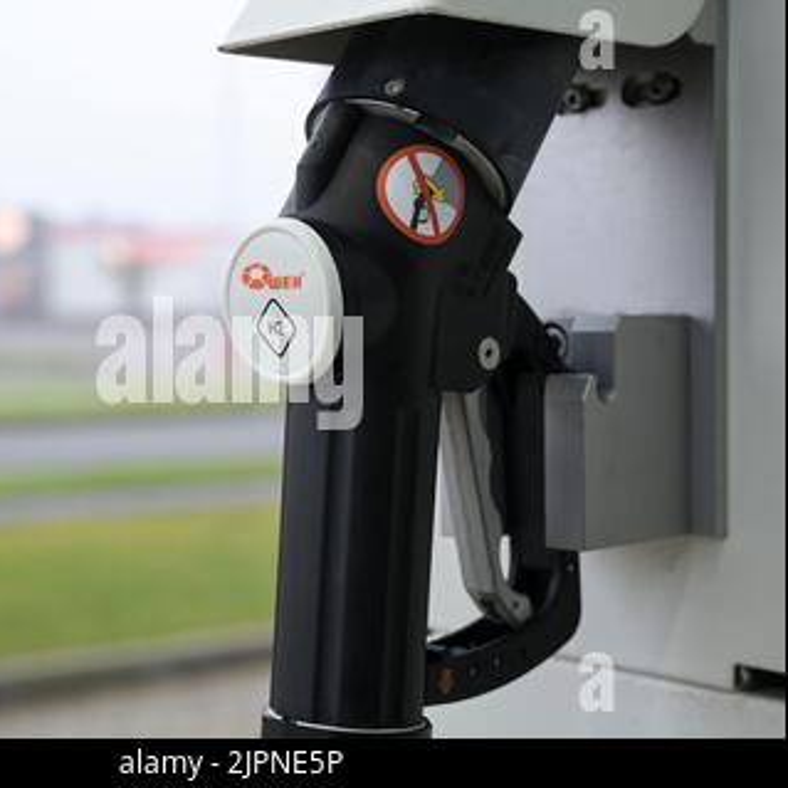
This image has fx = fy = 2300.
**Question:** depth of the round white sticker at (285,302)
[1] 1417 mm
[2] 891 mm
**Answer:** 2

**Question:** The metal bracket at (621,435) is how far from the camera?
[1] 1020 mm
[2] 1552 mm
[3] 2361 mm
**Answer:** 1

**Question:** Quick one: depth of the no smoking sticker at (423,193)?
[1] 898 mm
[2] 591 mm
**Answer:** 1

